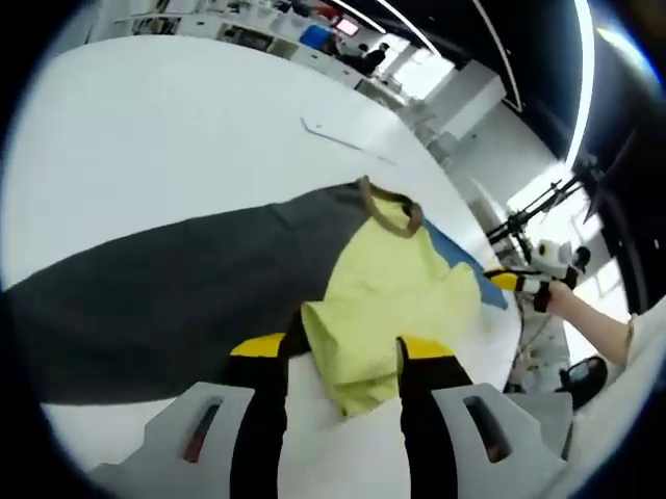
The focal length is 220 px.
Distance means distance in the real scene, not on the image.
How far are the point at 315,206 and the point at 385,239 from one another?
105mm

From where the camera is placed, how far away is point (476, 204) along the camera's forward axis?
1963 mm

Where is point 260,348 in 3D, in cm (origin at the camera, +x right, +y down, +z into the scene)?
(-3.7, 4.8, 8.9)

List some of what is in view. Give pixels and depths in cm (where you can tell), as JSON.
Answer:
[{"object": "brown collar", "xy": [390, 214], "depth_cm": 32.3}, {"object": "white table", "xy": [156, 136]}, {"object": "blue sheet", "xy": [457, 250], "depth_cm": 41.9}, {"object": "yellow T-shirt", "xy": [390, 286], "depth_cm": 23.6}, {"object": "dark grey sheet", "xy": [156, 301], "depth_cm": 10.0}]

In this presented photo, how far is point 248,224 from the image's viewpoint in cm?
17.8

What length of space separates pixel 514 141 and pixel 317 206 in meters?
5.086

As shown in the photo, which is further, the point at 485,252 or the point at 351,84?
the point at 351,84

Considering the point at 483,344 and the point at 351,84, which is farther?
the point at 351,84

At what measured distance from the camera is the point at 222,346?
4.47 inches

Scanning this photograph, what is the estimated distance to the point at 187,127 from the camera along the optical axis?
0.191m

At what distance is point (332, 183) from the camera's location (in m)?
0.292

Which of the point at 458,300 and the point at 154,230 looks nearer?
the point at 154,230

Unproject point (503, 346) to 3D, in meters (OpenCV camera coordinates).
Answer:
(0.369, 0.234, 0.364)

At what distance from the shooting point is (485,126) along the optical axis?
3.566 metres

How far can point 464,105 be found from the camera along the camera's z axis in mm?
2994

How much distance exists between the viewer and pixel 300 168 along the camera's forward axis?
0.882ft

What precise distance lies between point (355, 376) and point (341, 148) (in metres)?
0.366

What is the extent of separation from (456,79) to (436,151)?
1.908 m
